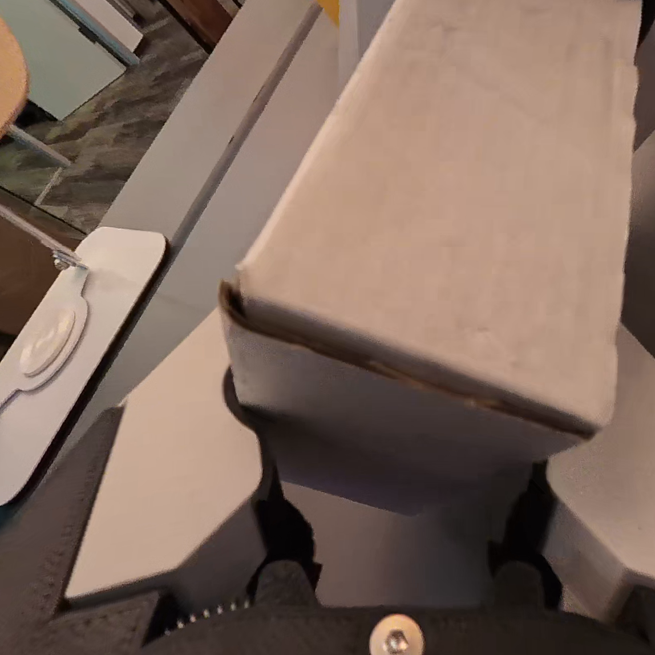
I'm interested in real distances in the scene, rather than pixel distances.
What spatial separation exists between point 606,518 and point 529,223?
44mm

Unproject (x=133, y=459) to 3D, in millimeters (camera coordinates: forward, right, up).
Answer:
(85, -31, -22)

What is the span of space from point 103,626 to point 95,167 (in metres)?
3.631

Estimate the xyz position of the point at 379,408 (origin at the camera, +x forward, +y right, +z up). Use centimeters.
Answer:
(6.8, 0.9, -1.2)

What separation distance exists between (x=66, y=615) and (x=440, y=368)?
56mm

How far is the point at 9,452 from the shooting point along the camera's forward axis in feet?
1.284

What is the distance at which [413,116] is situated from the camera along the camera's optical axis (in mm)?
72

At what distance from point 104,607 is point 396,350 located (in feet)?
0.162

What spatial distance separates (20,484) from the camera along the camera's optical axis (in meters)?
0.359

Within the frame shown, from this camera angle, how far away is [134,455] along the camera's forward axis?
3.36 inches

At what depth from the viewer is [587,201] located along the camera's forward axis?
0.215 ft

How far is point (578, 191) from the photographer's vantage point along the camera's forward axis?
6.6 cm

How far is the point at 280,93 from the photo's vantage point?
0.400m

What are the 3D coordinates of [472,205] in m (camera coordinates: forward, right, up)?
(0.064, 0.022, 0.018)

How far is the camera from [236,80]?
47.1cm

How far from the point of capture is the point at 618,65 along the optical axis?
8.1 centimetres
